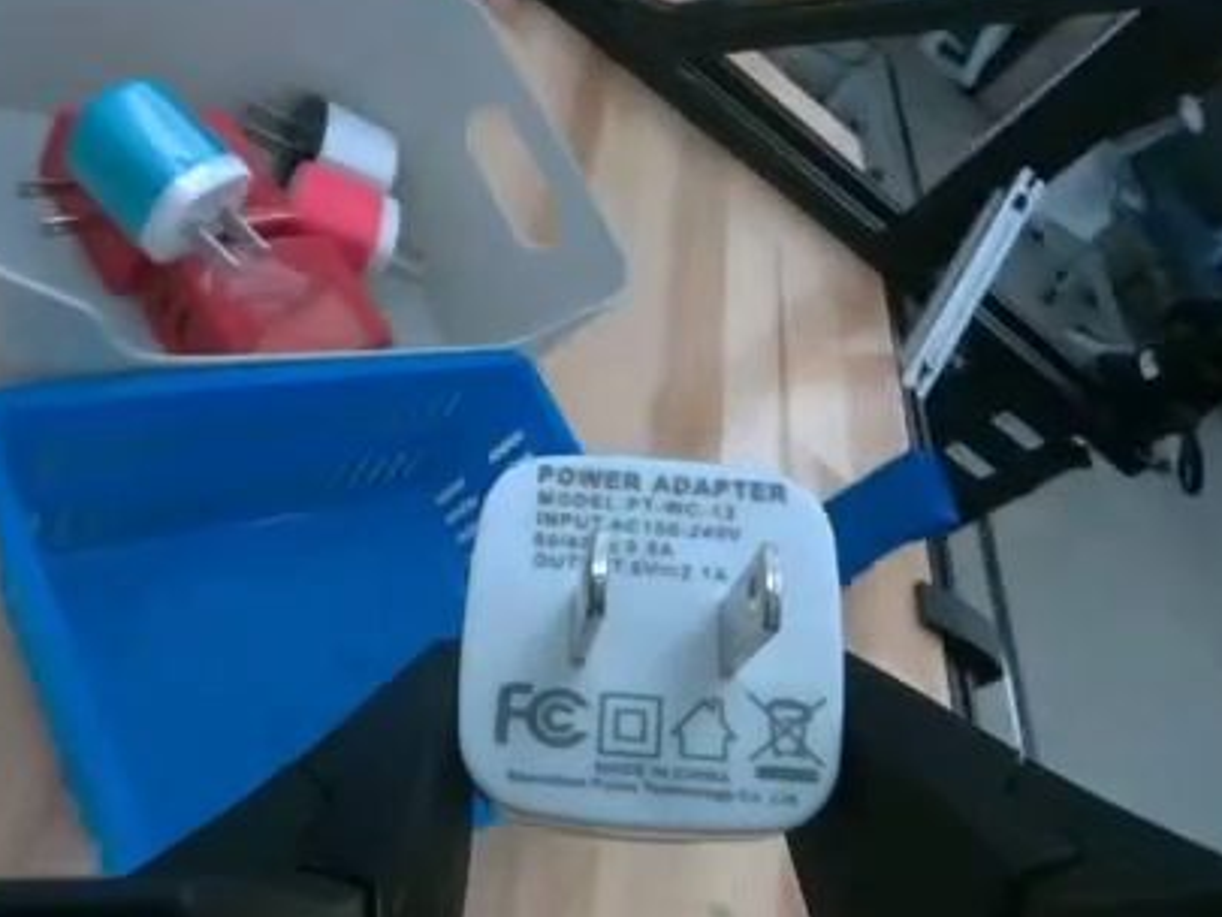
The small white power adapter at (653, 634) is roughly 3.3 cm across.
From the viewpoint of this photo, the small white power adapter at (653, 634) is 8.4 cm away.
